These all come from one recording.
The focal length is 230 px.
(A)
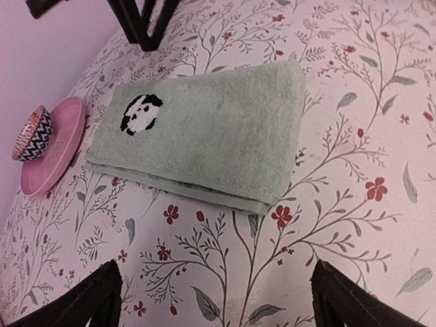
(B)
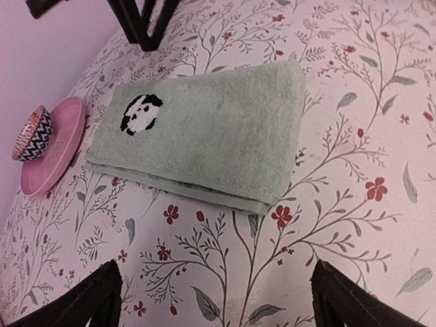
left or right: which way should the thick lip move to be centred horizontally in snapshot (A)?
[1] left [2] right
[2] right
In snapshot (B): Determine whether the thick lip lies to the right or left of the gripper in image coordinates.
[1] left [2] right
[1] left
